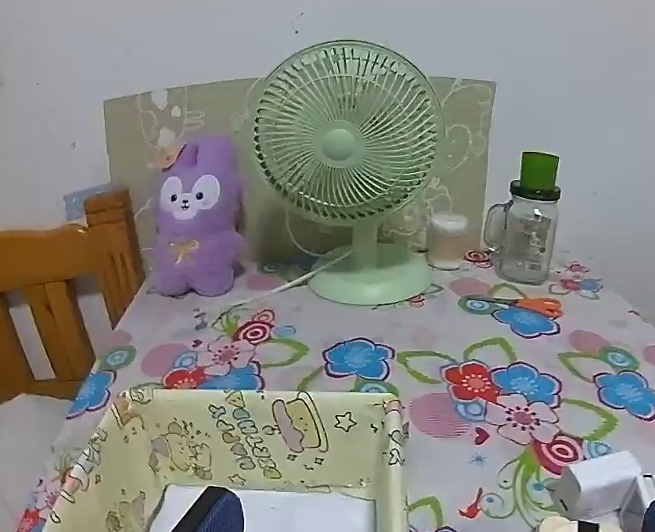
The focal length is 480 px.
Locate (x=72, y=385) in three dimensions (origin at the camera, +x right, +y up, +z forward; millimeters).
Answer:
(-484, -190, 786)

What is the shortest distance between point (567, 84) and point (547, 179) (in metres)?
0.211

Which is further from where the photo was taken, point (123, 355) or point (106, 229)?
point (106, 229)

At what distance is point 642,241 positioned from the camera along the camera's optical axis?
0.775 m

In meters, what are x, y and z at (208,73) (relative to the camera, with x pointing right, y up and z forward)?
(-0.186, 0.285, 0.661)

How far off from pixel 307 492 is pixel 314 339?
9.32 inches

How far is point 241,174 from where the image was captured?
0.717 m

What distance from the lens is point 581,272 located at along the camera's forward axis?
26.80 inches

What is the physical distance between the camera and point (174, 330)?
586mm

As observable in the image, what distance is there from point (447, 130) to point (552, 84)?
0.190 m

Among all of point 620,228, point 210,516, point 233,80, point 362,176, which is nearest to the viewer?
point 210,516

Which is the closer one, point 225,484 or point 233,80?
point 225,484

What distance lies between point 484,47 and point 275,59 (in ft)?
1.001

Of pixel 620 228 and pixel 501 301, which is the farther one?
pixel 620 228

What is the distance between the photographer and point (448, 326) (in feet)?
1.801

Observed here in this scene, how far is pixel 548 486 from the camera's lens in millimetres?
314

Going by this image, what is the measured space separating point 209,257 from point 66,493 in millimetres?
442

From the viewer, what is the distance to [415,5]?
0.628 m

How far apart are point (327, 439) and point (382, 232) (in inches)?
19.81

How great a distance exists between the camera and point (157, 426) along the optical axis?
1.033 feet

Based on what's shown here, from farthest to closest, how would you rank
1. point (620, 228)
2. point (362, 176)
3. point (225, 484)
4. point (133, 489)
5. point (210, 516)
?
point (620, 228) → point (362, 176) → point (225, 484) → point (133, 489) → point (210, 516)

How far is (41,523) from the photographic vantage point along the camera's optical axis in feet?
1.012

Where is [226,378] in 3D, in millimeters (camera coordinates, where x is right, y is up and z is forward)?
(-107, -111, 484)
